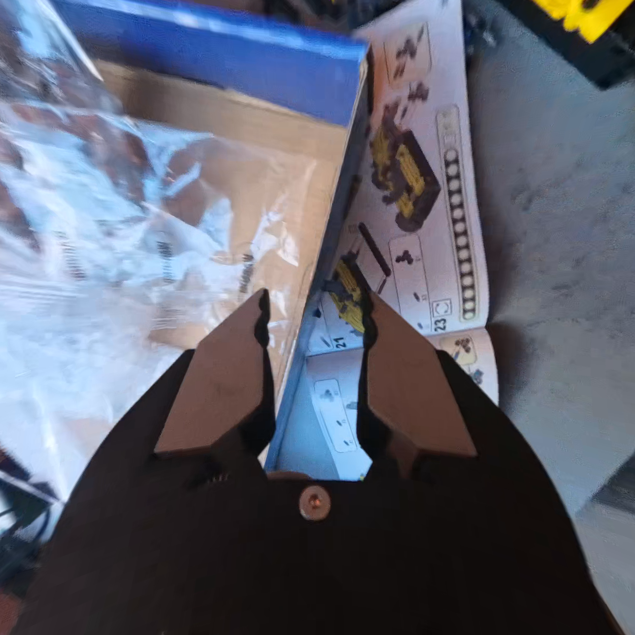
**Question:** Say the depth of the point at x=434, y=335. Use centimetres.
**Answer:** 18.6

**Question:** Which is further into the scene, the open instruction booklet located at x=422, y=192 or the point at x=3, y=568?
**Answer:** point at x=3, y=568

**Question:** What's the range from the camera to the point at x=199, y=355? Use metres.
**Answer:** 0.089

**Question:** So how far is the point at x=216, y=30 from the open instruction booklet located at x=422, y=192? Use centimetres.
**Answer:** 12.2

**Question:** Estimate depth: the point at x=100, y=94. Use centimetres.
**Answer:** 13.4

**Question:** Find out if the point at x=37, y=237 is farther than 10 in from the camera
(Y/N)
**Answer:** N

